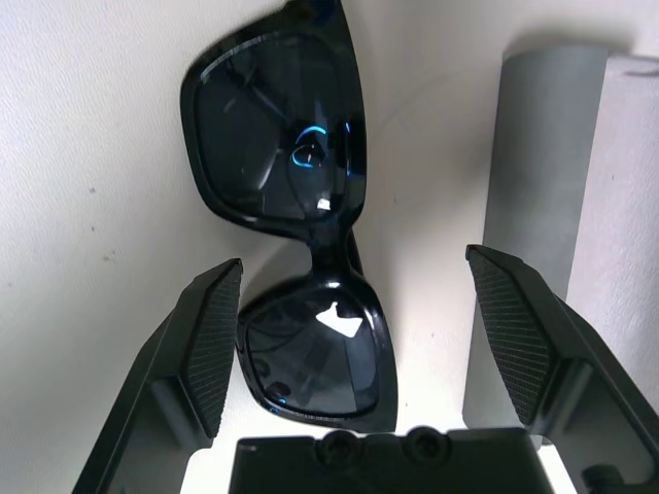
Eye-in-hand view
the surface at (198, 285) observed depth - 10.7 centimeters
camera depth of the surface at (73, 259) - 12.6 centimeters
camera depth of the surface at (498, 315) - 10.7 centimeters
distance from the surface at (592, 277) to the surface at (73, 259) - 20.9 centimeters
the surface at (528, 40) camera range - 14.5 centimeters
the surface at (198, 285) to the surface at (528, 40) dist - 14.1 centimeters
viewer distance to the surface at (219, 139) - 12.6 centimeters
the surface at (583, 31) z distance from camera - 14.9 centimeters
